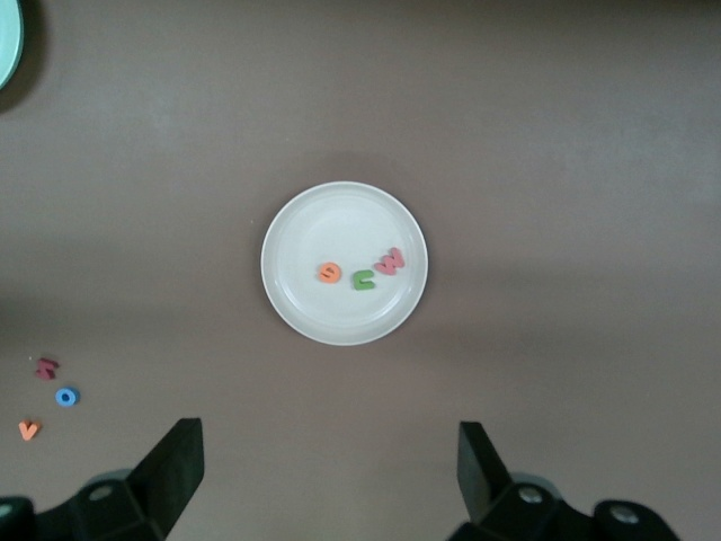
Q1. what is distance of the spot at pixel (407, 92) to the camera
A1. Maybe 50.6 cm.

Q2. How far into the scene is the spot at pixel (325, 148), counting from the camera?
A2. It's about 51.6 cm away.

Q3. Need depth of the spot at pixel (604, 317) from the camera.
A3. That's 56.7 cm.

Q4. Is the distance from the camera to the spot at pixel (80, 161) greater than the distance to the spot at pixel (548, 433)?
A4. nope

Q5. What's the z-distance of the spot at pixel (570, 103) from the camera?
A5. Somewhere near 51.3 cm.

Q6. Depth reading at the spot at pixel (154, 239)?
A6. 53.3 cm, roughly.

